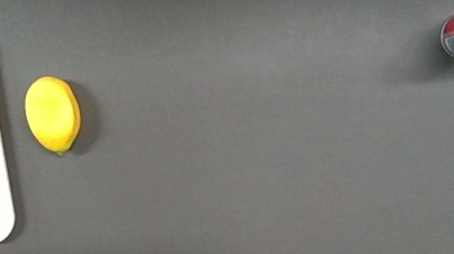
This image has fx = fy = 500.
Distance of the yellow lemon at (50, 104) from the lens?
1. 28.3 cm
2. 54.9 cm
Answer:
2
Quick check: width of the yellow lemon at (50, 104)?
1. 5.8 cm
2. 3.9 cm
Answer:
1
